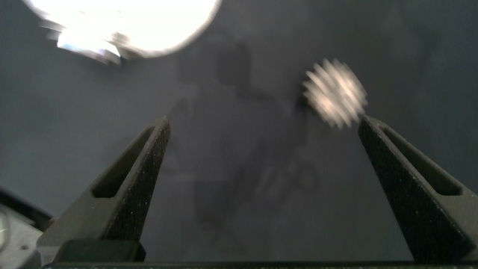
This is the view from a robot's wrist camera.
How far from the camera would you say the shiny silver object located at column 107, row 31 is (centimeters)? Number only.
18.6
